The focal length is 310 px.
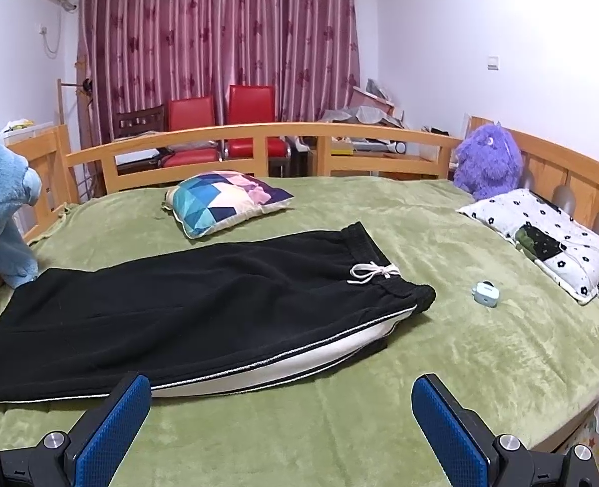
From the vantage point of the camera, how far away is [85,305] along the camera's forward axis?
0.524 meters

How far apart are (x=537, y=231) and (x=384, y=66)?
2125 mm

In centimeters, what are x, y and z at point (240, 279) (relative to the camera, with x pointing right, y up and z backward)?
(-10.0, -6.2, -51.9)

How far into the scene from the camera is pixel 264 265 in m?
0.633

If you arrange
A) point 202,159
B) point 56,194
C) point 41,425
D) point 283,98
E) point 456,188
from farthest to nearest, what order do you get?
1. point 283,98
2. point 202,159
3. point 456,188
4. point 56,194
5. point 41,425

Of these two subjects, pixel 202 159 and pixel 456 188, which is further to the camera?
pixel 202 159

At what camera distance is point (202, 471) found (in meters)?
0.268

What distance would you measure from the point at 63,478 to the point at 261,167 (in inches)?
50.70

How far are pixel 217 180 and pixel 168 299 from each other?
49.7 centimetres

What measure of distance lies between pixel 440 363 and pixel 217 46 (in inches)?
101.81

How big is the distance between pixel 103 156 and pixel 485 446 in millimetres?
1414

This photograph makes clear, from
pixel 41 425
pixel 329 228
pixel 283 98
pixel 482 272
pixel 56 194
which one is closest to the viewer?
pixel 41 425

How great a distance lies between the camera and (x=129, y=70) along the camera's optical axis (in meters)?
1.959

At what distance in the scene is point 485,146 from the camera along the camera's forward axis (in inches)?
46.86

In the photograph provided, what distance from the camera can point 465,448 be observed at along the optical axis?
0.067 m

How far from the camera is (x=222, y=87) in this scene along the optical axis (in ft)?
7.293

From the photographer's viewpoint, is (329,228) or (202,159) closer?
(329,228)

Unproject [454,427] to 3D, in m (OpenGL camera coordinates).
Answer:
(0.051, -0.056, -0.077)

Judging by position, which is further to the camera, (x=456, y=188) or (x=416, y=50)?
(x=416, y=50)

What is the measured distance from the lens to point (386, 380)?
16.06 inches

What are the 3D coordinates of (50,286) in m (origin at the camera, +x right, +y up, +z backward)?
(-0.585, -0.078, -0.547)

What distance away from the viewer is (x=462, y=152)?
1.325 meters

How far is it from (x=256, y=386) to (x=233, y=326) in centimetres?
11.6
